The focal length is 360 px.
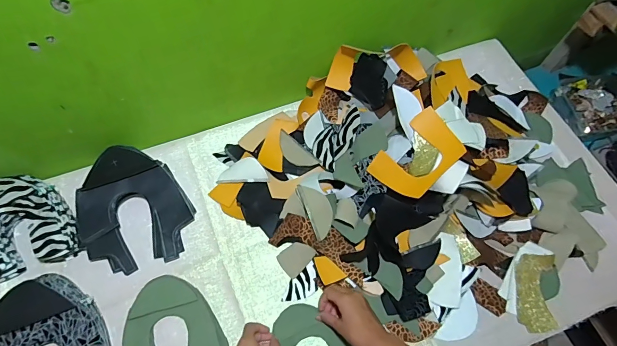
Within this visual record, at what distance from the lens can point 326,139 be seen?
0.74 meters

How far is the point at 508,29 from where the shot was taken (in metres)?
0.86

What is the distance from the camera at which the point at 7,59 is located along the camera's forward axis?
47.6cm

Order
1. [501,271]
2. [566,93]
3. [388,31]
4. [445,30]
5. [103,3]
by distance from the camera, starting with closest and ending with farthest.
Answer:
[103,3], [501,271], [388,31], [445,30], [566,93]

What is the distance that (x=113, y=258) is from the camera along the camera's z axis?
0.63 m

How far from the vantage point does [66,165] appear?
2.297 ft

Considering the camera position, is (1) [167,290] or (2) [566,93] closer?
(1) [167,290]

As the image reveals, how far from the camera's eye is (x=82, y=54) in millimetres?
512

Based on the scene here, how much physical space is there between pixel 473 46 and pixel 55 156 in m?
0.92

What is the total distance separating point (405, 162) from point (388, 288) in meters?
0.23

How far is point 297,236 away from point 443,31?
0.57 metres

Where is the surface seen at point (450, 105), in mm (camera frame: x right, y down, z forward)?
(267, -126, 683)

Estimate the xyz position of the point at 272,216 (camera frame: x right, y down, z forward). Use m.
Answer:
(-0.067, 0.083, 0.675)

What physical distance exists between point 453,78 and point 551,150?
0.27 metres

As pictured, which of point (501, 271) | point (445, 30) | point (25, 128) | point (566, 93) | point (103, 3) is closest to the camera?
point (103, 3)

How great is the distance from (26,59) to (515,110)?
870mm

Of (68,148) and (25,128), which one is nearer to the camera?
(25,128)

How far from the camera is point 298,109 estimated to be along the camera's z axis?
77.4 cm

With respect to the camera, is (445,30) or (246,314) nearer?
(246,314)

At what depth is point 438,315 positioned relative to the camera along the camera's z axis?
61.9 centimetres

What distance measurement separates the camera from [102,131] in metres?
0.66

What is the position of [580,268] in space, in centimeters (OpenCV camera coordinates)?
(49.0, 17.3, 65.5)

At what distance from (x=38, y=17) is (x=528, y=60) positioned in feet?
3.50
